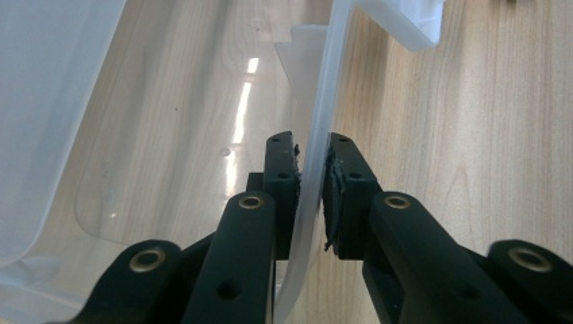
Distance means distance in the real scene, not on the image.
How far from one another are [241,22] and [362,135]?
123mm

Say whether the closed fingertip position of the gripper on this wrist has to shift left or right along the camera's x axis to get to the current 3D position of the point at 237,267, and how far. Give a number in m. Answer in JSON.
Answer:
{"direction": "left", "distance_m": 0.019}

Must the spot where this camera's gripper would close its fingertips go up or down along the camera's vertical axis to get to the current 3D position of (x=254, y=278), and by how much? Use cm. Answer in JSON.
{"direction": "down", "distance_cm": 2.0}

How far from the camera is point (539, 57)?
0.168 m

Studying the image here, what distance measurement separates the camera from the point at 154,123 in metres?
0.207

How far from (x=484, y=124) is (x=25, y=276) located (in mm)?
309

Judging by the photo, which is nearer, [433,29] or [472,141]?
[433,29]

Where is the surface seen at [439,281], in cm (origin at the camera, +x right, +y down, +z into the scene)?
(2.7, 2.1, 5.2)

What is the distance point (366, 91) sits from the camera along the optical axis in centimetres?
18.3

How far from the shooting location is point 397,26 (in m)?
0.103

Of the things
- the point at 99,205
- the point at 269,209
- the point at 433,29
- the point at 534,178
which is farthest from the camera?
the point at 99,205

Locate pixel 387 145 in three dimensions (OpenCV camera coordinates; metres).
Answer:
(0.059, -0.010, 0.173)

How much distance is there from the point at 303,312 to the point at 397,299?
0.355 feet

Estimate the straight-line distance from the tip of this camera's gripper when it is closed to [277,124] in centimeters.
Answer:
8.3

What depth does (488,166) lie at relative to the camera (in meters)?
0.159

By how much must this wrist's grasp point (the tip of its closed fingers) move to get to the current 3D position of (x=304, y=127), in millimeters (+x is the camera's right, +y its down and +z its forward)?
(1, -24, 73)

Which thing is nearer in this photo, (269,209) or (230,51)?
(269,209)

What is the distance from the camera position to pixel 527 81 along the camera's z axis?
166 millimetres

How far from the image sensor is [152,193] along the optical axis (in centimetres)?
19.4

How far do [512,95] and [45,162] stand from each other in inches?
12.44

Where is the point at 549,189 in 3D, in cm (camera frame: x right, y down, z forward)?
(13.7, 1.4, 15.1)

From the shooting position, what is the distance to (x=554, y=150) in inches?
6.11

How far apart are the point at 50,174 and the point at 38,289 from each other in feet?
0.259

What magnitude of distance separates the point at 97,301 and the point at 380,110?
166 mm

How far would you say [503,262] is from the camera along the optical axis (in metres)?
0.059

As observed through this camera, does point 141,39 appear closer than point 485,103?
No

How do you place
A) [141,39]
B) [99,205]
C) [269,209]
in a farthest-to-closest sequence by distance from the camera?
[141,39]
[99,205]
[269,209]
